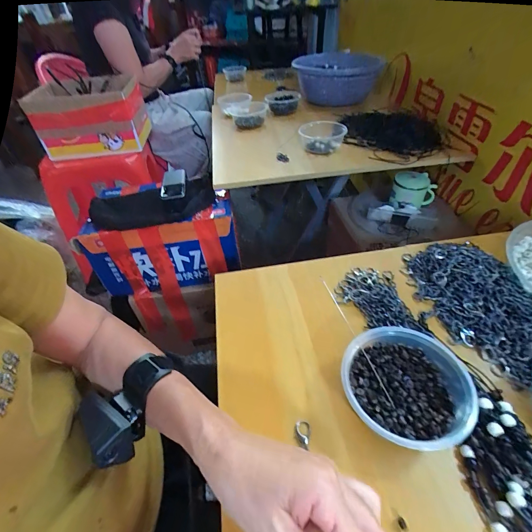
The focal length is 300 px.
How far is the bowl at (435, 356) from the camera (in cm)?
29.3
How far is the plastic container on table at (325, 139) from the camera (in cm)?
75.7
